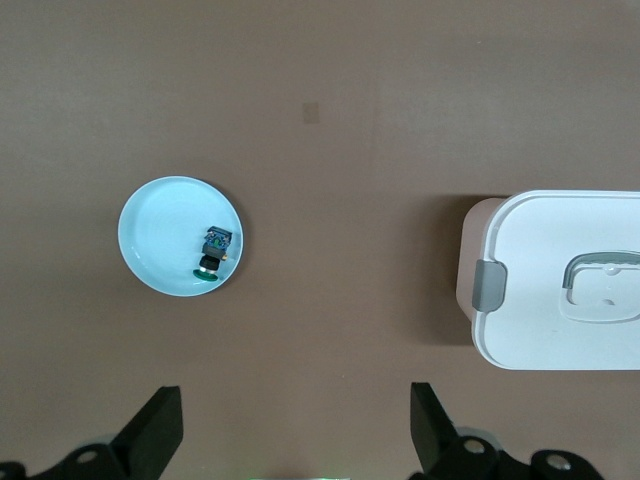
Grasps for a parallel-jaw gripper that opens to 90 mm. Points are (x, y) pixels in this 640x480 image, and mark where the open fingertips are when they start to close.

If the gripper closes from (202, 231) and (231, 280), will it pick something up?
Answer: Yes

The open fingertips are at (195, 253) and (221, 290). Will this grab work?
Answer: Yes

